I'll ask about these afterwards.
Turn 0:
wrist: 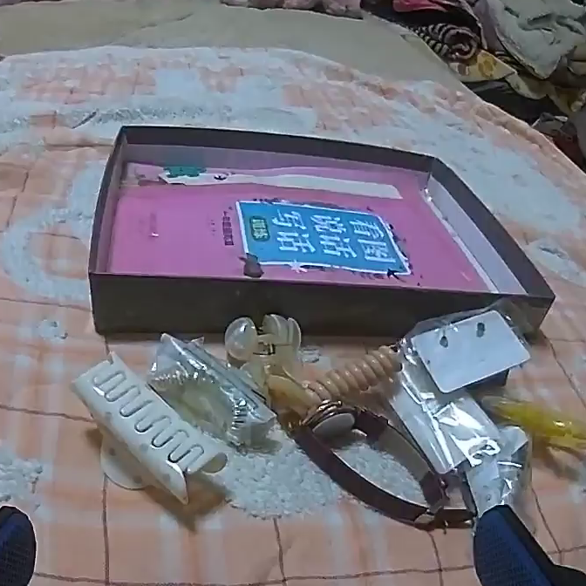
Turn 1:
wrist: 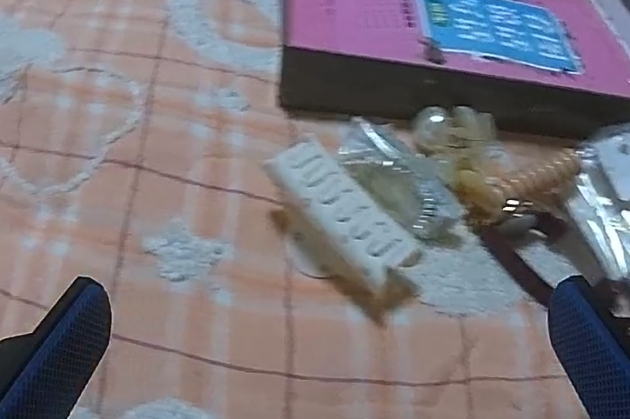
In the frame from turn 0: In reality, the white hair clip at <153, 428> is 2.8 centimeters wide.
